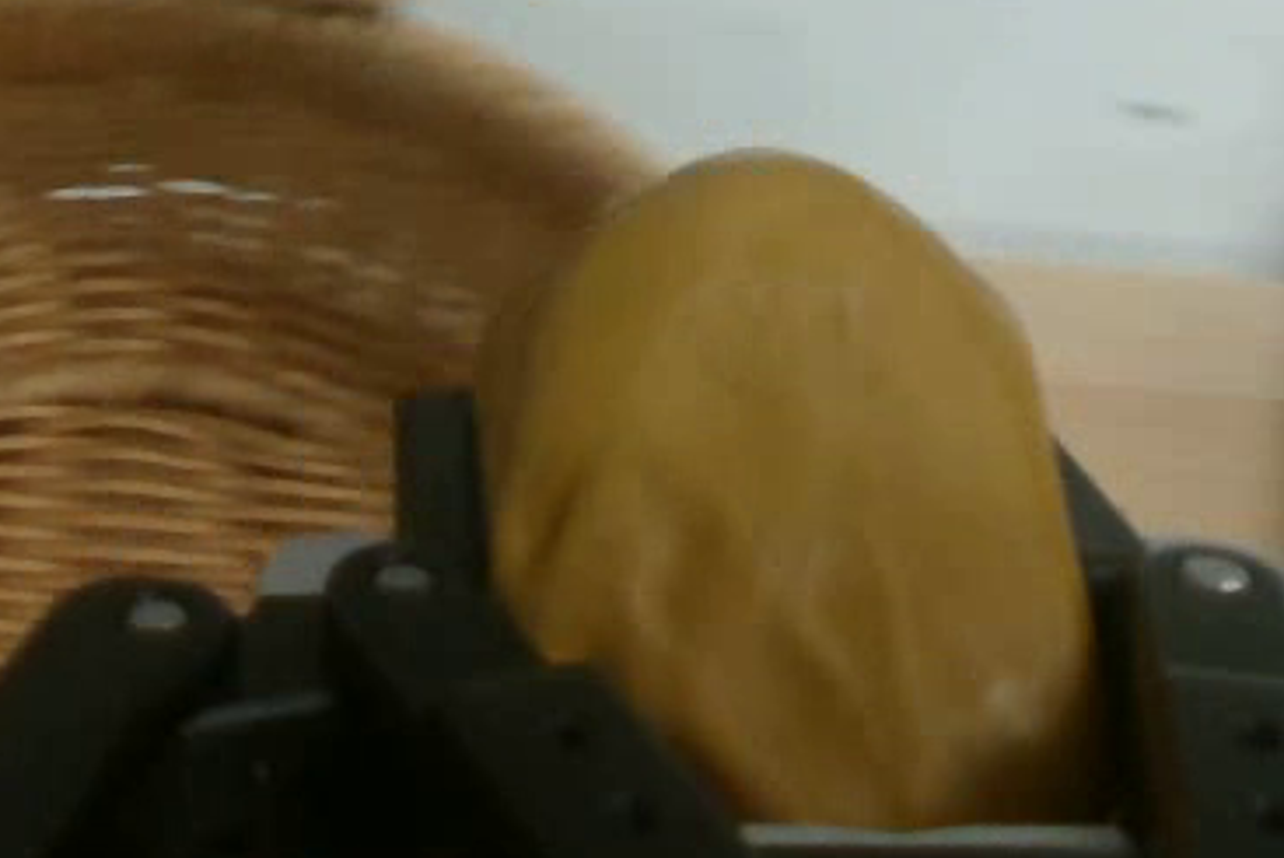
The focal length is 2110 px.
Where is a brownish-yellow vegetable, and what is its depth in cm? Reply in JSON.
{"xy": [774, 488], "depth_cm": 14.1}
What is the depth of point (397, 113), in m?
0.309
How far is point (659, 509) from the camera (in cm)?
14.1
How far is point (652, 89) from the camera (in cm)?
37.7
